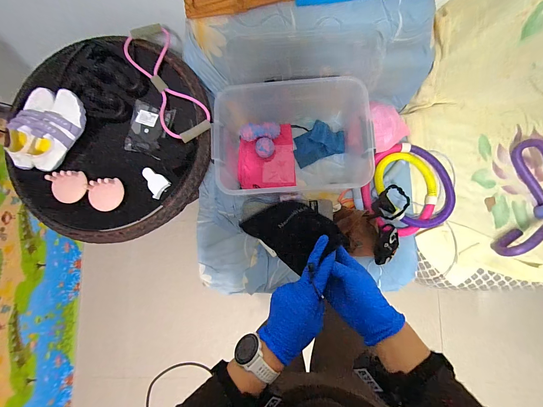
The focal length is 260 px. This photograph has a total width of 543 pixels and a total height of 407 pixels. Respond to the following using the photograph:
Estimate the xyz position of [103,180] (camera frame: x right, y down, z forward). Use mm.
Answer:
(-463, -64, 725)

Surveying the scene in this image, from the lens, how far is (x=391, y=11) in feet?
2.263

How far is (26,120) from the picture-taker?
720 millimetres

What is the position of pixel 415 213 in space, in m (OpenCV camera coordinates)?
(0.510, 0.036, 0.926)

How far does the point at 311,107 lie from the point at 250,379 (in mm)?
851

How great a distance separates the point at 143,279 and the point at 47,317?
1.420ft

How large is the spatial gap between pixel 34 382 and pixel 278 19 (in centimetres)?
181.5

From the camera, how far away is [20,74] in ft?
3.628

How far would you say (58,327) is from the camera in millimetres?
1261

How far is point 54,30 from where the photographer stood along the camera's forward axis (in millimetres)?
1198

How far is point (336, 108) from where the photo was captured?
91.6 cm

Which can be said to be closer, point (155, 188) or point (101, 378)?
point (155, 188)

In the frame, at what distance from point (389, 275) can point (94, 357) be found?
143.3cm

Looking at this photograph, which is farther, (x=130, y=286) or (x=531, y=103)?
(x=130, y=286)

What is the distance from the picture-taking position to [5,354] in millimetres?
1248

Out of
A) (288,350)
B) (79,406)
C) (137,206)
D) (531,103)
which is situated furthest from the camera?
(79,406)

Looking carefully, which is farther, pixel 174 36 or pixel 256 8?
pixel 174 36

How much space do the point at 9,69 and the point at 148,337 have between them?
1.371 metres

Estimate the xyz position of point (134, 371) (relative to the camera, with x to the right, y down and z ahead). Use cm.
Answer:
(-71.3, 87.2, 136.2)

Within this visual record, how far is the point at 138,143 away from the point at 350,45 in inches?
26.29

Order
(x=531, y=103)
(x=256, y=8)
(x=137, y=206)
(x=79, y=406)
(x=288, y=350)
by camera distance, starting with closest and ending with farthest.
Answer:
(x=288, y=350), (x=256, y=8), (x=137, y=206), (x=531, y=103), (x=79, y=406)

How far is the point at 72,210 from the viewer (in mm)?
769

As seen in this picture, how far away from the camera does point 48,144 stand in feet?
2.390
